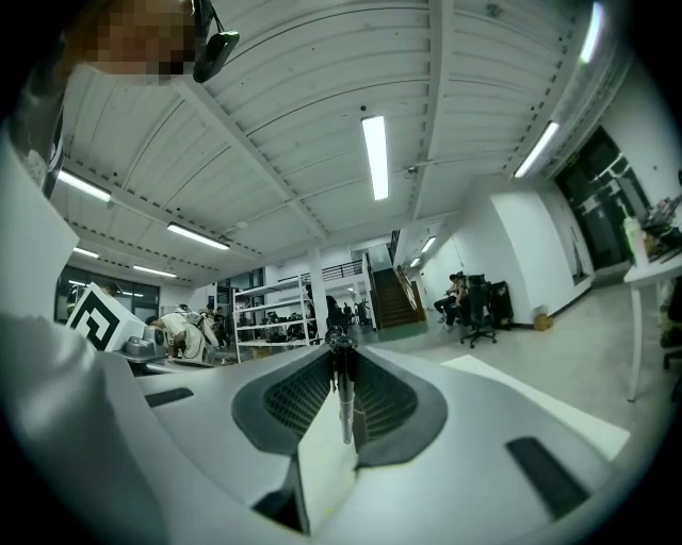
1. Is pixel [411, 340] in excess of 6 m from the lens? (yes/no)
No
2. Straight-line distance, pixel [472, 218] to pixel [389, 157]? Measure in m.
2.33
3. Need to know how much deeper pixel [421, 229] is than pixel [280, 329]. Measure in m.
0.66
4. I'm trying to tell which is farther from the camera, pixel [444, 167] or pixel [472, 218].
pixel [472, 218]
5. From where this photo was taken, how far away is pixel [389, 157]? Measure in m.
1.90
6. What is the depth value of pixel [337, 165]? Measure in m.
1.94
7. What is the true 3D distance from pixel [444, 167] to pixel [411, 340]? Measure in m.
3.18
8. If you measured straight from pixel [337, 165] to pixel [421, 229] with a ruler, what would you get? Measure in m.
3.07
